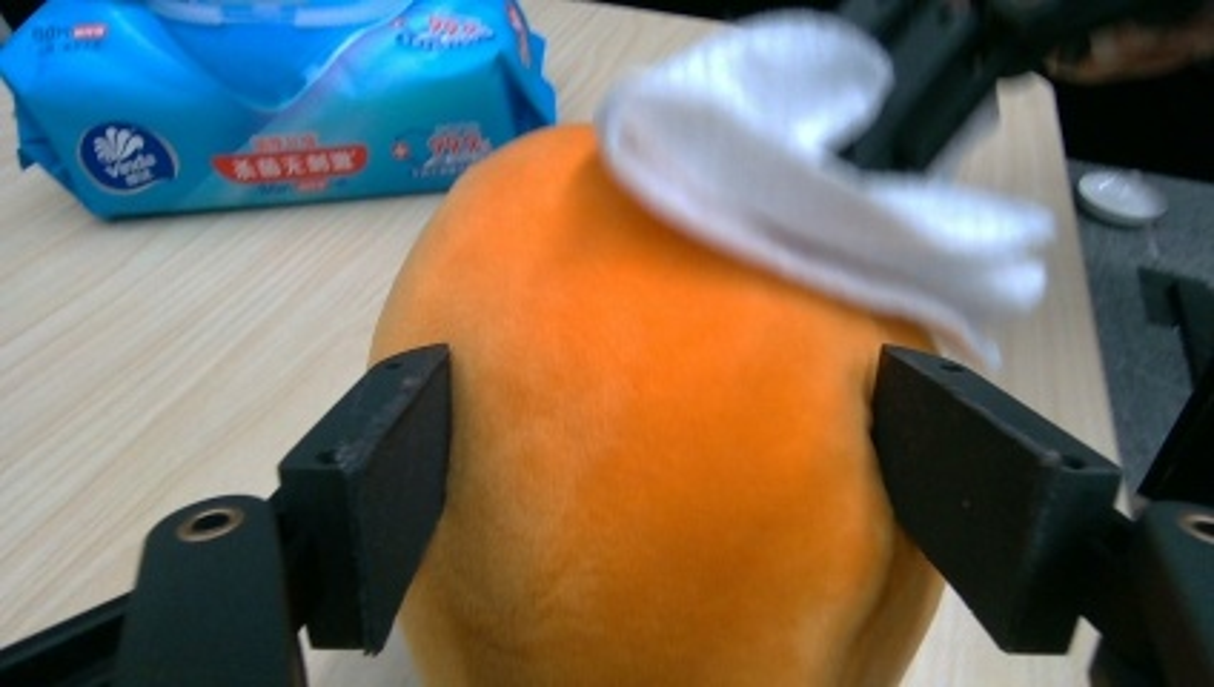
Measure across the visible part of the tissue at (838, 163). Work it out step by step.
Actual span ≈ 3.7 cm
Opposite edges: (787, 275), (887, 59)
Span in the image = √((887 − 787)² + (275 − 59)²) = 238 px
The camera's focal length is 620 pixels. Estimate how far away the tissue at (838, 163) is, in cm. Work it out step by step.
Depth = focal length × actual span ÷ span in the image = 620 × 3.7 ÷ 238 = 9.6 cm
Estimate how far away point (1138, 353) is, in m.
1.095
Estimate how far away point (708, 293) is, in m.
0.094
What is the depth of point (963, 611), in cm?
16.0
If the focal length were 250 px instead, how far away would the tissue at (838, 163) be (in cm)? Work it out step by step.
Depth = focal length × actual span ÷ span in the image = 250 × 3.7 ÷ 238 = 3.9 cm
